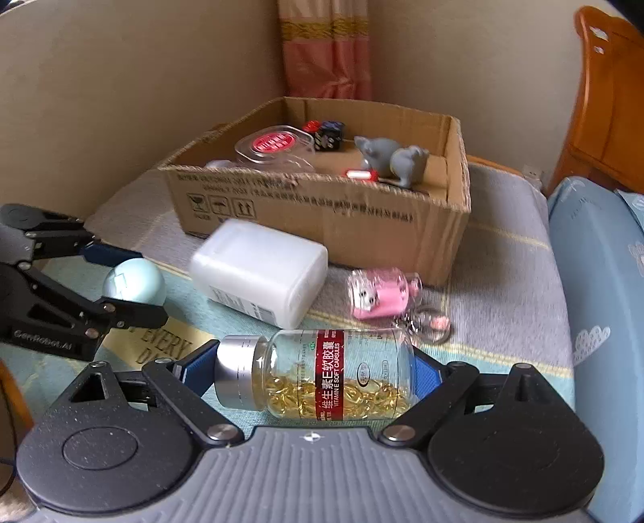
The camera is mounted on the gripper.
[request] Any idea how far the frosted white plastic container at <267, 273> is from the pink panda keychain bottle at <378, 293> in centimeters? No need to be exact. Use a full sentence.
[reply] The actual distance between the frosted white plastic container at <267, 273> and the pink panda keychain bottle at <378, 293> is close to 7 cm.
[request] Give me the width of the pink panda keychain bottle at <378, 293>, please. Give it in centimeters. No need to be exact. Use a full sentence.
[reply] The pink panda keychain bottle at <378, 293> measures 3 cm across.
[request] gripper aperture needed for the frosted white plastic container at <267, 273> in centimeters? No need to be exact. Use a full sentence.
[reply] The frosted white plastic container at <267, 273> measures 6 cm across.
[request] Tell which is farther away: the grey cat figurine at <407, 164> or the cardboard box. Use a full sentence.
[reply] Between the grey cat figurine at <407, 164> and the cardboard box, the greater distance from the camera belongs to the grey cat figurine.
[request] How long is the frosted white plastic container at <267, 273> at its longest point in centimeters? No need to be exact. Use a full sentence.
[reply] At full length, the frosted white plastic container at <267, 273> measures close to 9 cm.
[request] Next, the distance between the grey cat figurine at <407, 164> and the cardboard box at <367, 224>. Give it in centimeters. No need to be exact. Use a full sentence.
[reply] The segment joining the grey cat figurine at <407, 164> and the cardboard box at <367, 224> has a length of 11 cm.
